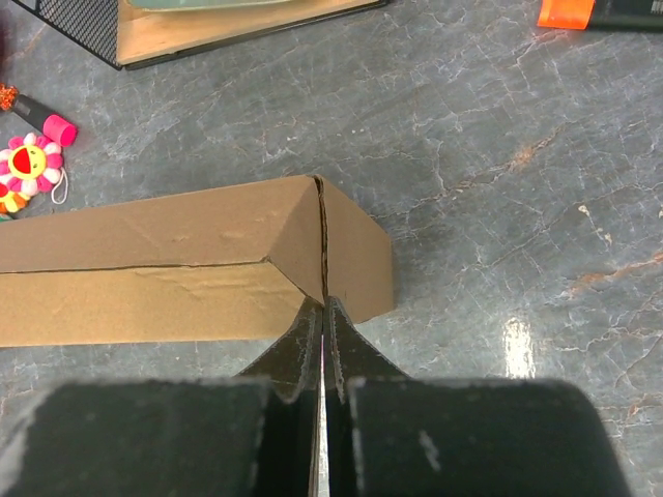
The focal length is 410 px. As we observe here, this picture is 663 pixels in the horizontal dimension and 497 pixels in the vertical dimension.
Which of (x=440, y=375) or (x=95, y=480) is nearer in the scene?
(x=95, y=480)

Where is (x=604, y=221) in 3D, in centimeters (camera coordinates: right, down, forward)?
(19.1, -2.0, 27.9)

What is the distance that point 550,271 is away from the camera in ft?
0.941

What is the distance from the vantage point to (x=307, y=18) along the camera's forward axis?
1.176 feet

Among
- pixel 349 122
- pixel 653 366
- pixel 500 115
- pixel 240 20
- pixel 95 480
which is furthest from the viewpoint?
pixel 240 20

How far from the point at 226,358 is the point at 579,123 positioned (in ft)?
1.120

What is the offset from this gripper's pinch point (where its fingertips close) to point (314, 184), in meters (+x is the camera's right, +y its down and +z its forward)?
(-0.004, -0.046, 0.011)

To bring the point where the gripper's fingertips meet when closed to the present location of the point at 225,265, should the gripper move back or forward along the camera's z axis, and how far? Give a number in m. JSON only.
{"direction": "back", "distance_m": 0.020}

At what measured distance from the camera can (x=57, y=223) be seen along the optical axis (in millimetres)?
193

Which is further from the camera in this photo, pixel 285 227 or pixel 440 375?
pixel 440 375

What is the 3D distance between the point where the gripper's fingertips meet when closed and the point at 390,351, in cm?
18.7

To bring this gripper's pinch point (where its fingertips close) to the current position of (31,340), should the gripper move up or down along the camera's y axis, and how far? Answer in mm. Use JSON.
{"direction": "down", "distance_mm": 21}

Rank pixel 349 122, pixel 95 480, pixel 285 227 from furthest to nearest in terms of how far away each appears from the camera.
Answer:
pixel 349 122 → pixel 285 227 → pixel 95 480

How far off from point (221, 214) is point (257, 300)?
0.119 feet

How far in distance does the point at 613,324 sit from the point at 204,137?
0.375m

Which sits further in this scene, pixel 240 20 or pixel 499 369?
pixel 240 20

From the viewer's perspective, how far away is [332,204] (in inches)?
6.60

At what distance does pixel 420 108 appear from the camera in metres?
0.328

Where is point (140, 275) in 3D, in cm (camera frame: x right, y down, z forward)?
(-7.2, 1.0, 15.3)

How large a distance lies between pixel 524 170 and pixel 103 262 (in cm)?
28.0

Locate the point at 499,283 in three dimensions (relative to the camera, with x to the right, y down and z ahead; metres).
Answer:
(0.125, 0.025, 0.297)

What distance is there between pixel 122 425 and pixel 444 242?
301 mm

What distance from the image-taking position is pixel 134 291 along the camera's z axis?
0.517ft

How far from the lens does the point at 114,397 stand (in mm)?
33

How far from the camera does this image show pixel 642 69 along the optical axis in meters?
0.279

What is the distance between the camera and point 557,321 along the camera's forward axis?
11.12 inches

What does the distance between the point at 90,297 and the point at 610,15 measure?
14.15 inches
